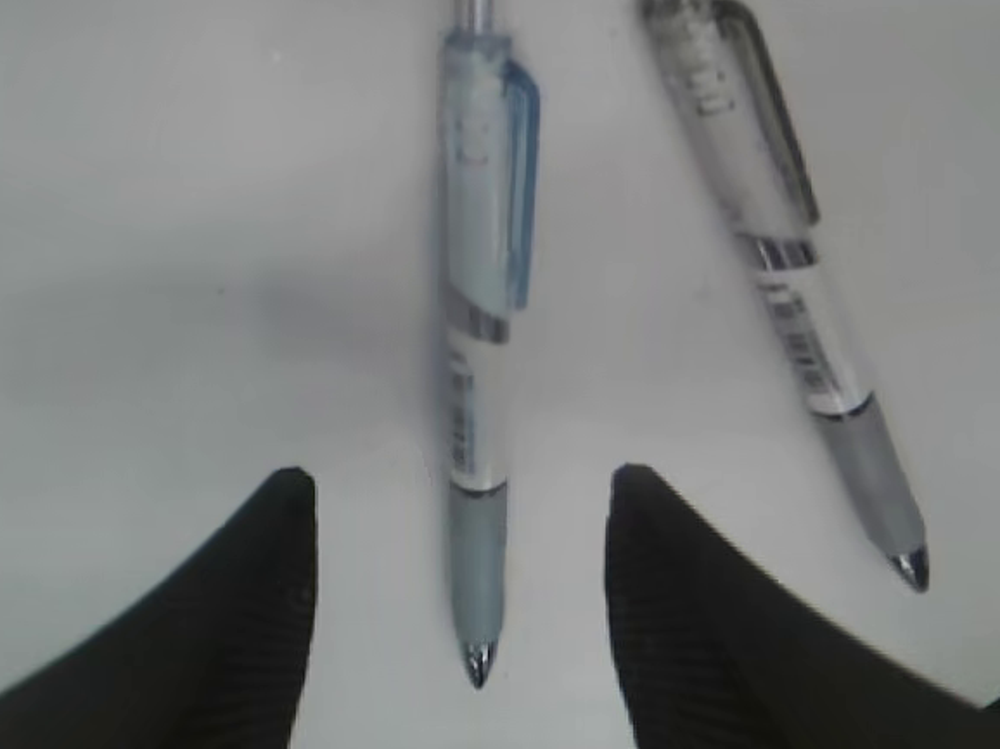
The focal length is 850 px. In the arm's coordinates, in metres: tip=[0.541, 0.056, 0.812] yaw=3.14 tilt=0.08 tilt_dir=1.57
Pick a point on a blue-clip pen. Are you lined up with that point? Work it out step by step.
Blue-clip pen: pixel (478, 308)
Spot straight below the gripper: (460, 386)
Error right in the image ≈ 0.003 m
Error up in the image ≈ 0.015 m
Image right, in the arm's axes = (cos(yaw), sin(yaw)) = (cos(3.14), sin(3.14)) = (-1.000, 0.002)
Image up, in the arm's axes = (-sin(yaw), cos(yaw)) = (-0.002, -1.000)
Move = error right * image right + error up * image up = 0.003 * (-1.000, 0.002) + 0.015 * (-0.002, -1.000) = (-0.003, -0.015) m
Goal = tip + move = (0.541, 0.056) + (-0.003, -0.015) = (0.538, 0.041) m
Distance to move = sqrt((-0.003)^2 + (-0.015)^2) = 0.015 m
Lined up (within 0.02 m)? 0.015 < 0.02, so yes
